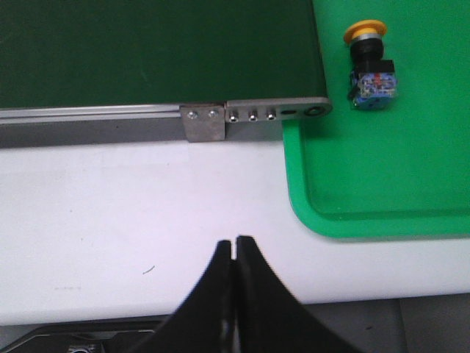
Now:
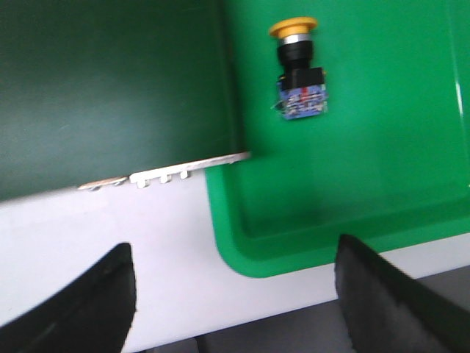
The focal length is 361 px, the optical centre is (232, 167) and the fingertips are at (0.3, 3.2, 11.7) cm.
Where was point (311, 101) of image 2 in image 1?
[384, 85]
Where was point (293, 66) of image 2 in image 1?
[365, 58]
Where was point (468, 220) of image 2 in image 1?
out of view
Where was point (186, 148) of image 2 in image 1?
[277, 86]
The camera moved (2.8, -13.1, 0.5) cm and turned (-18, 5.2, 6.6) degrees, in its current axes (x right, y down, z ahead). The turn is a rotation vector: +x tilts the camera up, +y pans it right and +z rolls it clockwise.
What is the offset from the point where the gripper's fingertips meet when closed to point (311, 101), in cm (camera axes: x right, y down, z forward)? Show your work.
Same point in image 1: (384, 85)
Lens distortion: small
With the camera's turn undone = (384, 85) rotated by (18, -5.2, -6.6) degrees = (346, -60)
Parallax in y = -60 − 101 = -161 px
Pixels from centre = -60 − 167 = -227 px
Depth = (focal length × move down − pixels from centre × move ahead) ÷ parallax = (361 × (-13.1) − (-227) × 0.5) ÷ (-161) = (-4729.1 − (-113.5)) ÷ (-161) = -4615.6 ÷ (-161) = 28.7 cm
Right of the camera = (x − centre x) × depth ÷ focal length = (311 − 232) × 28.7 ÷ 361 = 6.3 cm
Down from the camera = (y − centre y) × depth ÷ focal length = (101 − 167) × 28.7 ÷ 361 = -5.2 cm
Offset = (right, down, depth) − fingertips = (6.3, -5.2, 28.7) − (0.3, 3.2, 11.7) = (6.0, -8.4, 17.0) cm
Would the fingertips close on that exact spot? no
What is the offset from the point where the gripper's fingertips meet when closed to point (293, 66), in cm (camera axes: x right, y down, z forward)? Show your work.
Same point in image 1: (365, 58)
Lens distortion: small
With the camera's turn undone = (365, 58) rotated by (18, -5.2, -6.6) degrees = (326, -94)
Parallax in y = -94 − 66 = -160 px
Pixels from centre = -94 − 167 = -261 px
Depth = (focal length × move down − pixels from centre × move ahead) ÷ parallax = (361 × (-13.1) − (-261) × 0.5) ÷ (-160) = (-4729.1 − (-130.5)) ÷ (-160) = -4598.6 ÷ (-160) = 28.7 cm
Right of the camera = (x − centre x) × depth ÷ focal length = (293 − 232) × 28.7 ÷ 361 = 4.8 cm
Down from the camera = (y − centre y) × depth ÷ focal length = (66 − 167) × 28.7 ÷ 361 = -8.0 cm
Offset = (right, down, depth) − fingertips = (4.8, -8.0, 28.7) − (0.3, 3.2, 11.7) = (4.5, -11.2, 17.0) cm
Would the fingertips close on that exact spot? no
